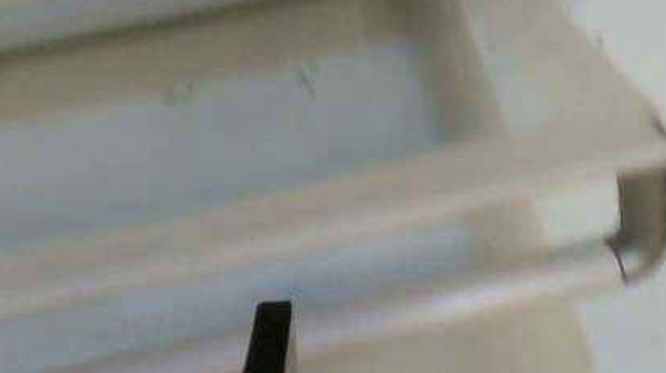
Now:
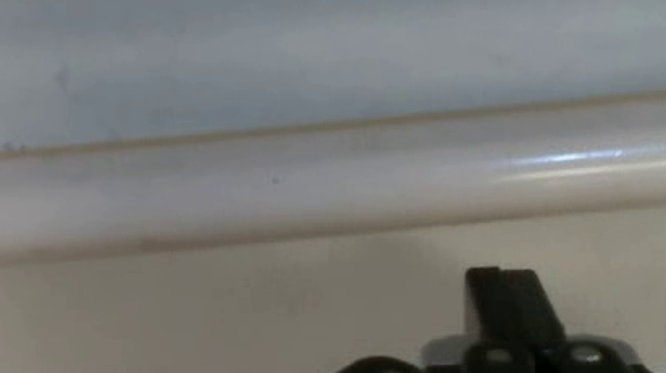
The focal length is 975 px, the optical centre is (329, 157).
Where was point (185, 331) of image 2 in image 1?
out of view
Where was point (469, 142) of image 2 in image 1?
out of view
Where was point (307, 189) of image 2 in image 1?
out of view
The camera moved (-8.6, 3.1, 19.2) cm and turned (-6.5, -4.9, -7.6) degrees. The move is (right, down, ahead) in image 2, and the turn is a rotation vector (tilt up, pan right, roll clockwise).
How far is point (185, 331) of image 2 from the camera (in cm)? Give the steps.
In image 1: out of view, so can't triangulate
Depth ≈ 25.0 cm
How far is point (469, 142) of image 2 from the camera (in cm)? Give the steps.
In image 1: out of view, so can't triangulate
Depth ≈ 16.5 cm
